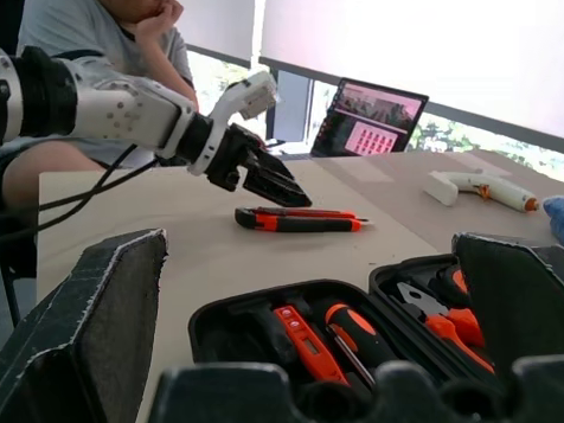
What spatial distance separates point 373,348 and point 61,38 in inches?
35.27

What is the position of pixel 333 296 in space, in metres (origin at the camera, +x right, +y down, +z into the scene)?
(0.041, 0.067, 0.367)

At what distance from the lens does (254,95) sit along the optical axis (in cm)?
46.5

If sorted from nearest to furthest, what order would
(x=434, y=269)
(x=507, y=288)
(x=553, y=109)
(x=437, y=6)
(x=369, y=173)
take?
1. (x=507, y=288)
2. (x=434, y=269)
3. (x=369, y=173)
4. (x=553, y=109)
5. (x=437, y=6)

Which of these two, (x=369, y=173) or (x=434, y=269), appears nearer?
(x=434, y=269)

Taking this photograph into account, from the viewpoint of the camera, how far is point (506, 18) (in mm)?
991

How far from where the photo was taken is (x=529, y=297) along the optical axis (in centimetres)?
7.4

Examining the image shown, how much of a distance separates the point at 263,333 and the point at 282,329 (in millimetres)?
13

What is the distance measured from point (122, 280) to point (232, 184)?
41.9cm

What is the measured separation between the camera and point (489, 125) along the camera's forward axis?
1021mm

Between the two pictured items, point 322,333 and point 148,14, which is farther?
point 148,14

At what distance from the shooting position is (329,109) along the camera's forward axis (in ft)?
4.027

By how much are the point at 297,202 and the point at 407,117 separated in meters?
0.581

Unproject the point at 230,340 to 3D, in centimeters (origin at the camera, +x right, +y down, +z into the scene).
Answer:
(-3.6, 8.9, 32.1)

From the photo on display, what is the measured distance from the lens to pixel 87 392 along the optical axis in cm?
5.9

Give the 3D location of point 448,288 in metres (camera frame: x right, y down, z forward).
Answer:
(0.134, 0.062, 0.376)

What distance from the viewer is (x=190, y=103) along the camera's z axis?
44.2 centimetres

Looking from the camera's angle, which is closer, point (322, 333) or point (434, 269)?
point (322, 333)

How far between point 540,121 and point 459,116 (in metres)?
0.185

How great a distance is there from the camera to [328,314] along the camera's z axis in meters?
0.344

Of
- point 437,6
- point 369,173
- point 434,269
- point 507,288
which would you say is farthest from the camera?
point 437,6

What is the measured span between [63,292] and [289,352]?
0.253m

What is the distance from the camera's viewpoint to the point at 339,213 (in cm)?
52.7
